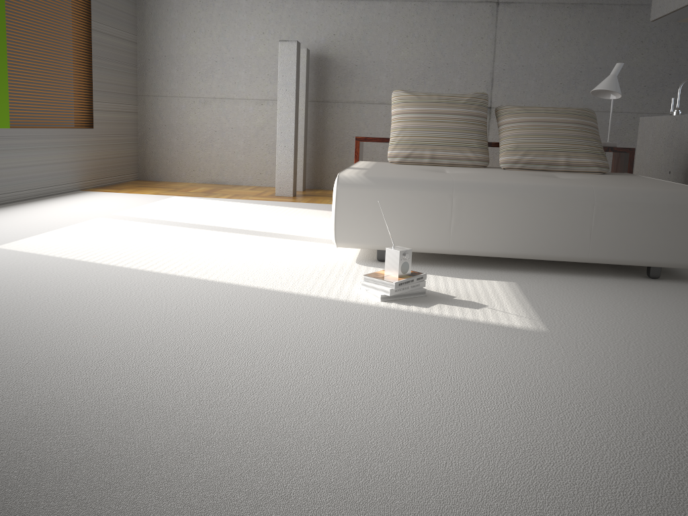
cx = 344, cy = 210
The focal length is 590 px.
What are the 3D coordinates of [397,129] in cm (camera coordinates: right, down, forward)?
(43, -65, 473)

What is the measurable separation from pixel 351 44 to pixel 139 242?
430 centimetres

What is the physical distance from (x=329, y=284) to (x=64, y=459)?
68.2 inches

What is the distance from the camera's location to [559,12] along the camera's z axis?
272 inches

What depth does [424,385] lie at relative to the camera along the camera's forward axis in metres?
1.86

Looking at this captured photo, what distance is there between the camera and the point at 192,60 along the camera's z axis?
24.5ft

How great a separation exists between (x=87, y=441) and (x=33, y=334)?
87 centimetres

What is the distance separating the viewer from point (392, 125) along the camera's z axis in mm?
4811

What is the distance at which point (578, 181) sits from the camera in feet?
11.8

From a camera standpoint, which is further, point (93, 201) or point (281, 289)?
point (93, 201)

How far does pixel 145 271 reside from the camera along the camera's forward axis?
3.11m

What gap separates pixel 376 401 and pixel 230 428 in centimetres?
44

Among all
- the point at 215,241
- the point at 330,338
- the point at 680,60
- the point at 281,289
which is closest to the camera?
the point at 330,338

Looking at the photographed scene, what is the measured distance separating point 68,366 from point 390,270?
146cm

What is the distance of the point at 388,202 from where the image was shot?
3.42m

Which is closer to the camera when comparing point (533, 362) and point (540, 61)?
point (533, 362)

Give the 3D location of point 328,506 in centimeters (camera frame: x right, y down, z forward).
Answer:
(-3, 62, 125)

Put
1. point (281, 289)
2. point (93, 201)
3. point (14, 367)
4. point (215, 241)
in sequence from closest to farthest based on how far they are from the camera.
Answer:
point (14, 367)
point (281, 289)
point (215, 241)
point (93, 201)

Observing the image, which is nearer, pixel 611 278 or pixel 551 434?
pixel 551 434

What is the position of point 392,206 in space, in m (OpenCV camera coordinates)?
(0.28, -0.02, 3.42)

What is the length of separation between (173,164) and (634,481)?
277 inches

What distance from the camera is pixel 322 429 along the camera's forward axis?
156cm

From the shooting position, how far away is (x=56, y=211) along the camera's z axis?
4933mm
